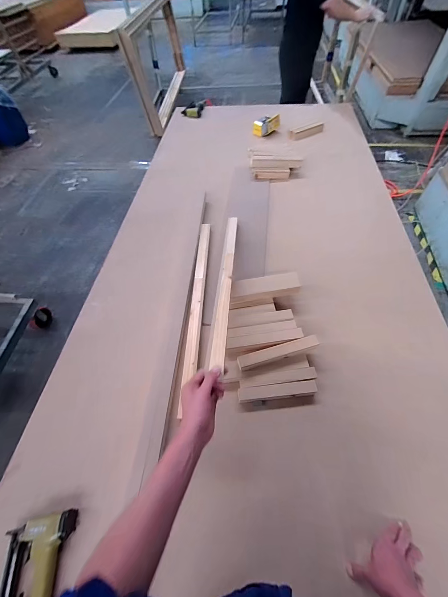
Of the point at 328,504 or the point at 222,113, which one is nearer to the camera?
the point at 328,504

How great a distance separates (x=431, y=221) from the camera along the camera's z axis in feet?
6.030

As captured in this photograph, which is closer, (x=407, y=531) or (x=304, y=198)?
(x=407, y=531)

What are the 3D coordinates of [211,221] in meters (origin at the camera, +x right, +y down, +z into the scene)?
(-0.052, -0.332, 1.068)

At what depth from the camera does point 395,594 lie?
1.325 ft

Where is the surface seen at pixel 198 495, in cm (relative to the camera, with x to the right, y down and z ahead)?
(-5.9, 45.8, 57.7)

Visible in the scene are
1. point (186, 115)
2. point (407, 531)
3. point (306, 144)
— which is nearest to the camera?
point (407, 531)

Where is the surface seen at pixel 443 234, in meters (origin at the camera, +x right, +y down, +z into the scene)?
(1.521, -0.443, 1.719)

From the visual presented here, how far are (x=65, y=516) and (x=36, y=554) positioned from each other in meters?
0.083

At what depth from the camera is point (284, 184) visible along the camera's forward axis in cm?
119.7

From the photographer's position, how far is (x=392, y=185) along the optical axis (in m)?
2.237

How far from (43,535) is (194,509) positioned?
32.5 centimetres

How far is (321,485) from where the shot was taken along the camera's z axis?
2.010ft

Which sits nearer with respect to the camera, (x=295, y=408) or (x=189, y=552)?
(x=189, y=552)

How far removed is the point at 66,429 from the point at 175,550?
0.385 meters

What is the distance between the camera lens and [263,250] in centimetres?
96.2

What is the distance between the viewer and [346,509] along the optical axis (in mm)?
588

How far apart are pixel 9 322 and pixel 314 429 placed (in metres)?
1.894

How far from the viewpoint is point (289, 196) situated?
3.825 feet

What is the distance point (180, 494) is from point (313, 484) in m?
0.396

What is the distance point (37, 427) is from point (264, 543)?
2.062ft

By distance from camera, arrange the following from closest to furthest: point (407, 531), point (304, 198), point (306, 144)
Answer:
point (407, 531)
point (304, 198)
point (306, 144)

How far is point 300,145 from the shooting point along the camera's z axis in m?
1.320
